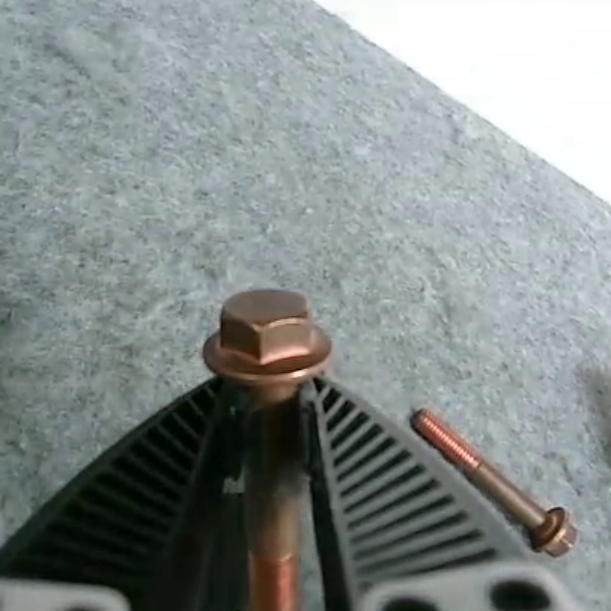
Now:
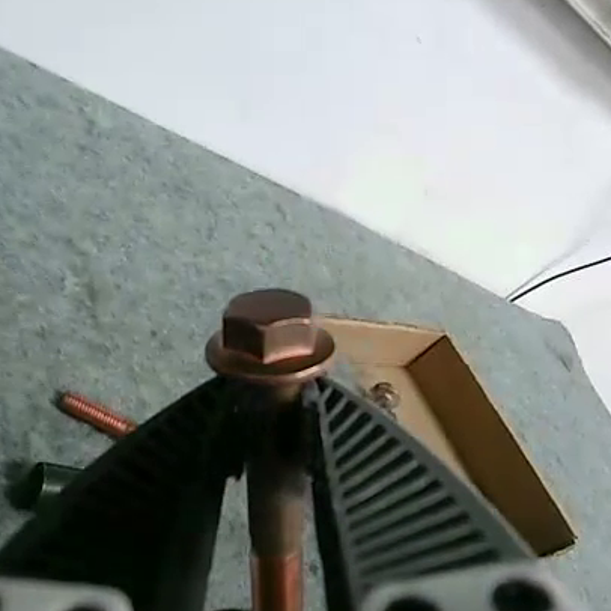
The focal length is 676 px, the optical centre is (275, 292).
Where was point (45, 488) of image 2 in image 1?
hidden
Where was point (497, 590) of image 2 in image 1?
on the gripper
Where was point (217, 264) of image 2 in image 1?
[570, 302]
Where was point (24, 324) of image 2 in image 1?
[386, 329]
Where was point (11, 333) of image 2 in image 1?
[373, 336]
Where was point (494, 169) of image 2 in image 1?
out of view
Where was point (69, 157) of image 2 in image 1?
[435, 164]
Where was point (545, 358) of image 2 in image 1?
out of view
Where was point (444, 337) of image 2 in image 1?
out of view
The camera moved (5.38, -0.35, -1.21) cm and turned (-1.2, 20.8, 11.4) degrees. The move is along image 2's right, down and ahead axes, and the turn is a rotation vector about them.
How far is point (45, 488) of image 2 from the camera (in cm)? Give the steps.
Match in image 1: hidden, so can't triangulate
Depth ≈ 23.8 cm
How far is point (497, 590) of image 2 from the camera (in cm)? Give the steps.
Match in image 1: it moves with the camera, so can't triangulate
Depth ≈ 7.5 cm
